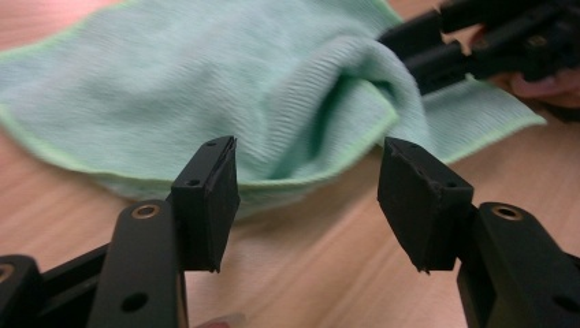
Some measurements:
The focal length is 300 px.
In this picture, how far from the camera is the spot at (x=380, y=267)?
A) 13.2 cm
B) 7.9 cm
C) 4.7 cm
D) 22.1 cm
A

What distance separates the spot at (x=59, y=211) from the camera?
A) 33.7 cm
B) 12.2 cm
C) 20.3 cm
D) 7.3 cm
B

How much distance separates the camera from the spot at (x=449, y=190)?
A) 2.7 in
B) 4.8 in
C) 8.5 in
A

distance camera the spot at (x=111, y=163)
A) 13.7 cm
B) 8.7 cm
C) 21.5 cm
A

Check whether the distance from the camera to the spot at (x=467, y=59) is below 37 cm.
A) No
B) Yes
B

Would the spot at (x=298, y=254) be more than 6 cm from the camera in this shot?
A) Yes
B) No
A

